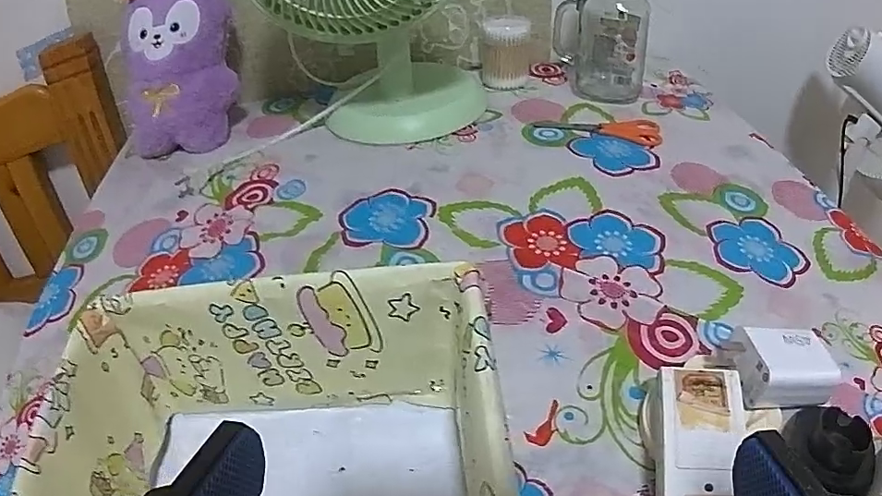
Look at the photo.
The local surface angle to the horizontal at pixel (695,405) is 3 degrees.
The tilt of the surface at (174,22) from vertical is 37 degrees.
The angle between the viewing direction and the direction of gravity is 51 degrees.
